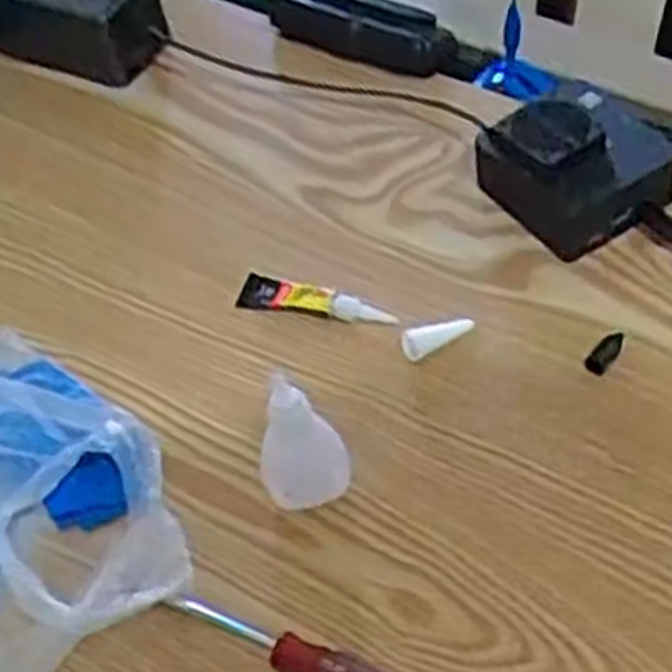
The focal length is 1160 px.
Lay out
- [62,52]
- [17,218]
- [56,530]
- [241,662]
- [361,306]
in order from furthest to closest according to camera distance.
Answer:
[62,52]
[17,218]
[361,306]
[56,530]
[241,662]

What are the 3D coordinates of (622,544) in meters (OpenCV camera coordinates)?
(0.117, 0.085, 0.462)

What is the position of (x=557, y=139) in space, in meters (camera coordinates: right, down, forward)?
(0.107, -0.094, 0.554)

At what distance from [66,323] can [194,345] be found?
0.221 ft

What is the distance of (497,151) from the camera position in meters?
0.56

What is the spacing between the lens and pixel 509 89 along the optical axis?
66.1 centimetres

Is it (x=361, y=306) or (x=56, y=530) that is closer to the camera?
(x=56, y=530)

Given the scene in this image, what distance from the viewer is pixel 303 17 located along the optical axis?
69.2 cm

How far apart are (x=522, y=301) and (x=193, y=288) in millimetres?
163

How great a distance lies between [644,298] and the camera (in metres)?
0.54

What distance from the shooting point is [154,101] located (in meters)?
0.67

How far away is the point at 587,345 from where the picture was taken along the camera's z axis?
52.7 centimetres

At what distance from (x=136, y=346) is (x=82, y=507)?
9.2 centimetres

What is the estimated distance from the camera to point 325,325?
55.0 centimetres

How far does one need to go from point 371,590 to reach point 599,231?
219 millimetres

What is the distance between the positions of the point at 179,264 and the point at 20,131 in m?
0.15

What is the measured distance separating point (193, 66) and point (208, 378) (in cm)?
21.9

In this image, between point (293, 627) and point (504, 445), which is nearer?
point (293, 627)

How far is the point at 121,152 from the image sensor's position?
648 millimetres

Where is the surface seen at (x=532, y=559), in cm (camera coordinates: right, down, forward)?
(8.0, 9.1, 46.2)

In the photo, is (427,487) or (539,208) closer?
(427,487)

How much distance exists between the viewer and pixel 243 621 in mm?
456

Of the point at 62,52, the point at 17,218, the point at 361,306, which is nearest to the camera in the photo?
the point at 361,306
